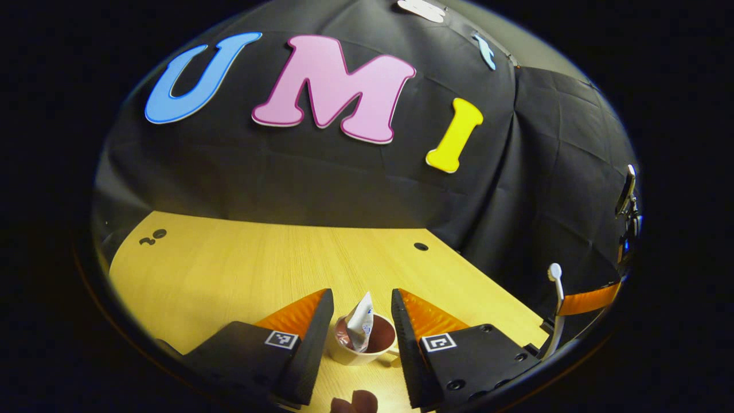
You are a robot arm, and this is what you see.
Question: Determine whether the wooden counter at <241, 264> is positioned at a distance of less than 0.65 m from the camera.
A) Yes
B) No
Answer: A

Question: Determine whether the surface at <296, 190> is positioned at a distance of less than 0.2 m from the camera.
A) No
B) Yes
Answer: A

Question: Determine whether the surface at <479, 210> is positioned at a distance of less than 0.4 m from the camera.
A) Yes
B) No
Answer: B

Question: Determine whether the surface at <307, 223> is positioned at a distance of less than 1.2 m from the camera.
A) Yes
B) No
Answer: A

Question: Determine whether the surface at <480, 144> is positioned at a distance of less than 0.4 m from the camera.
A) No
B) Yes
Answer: A

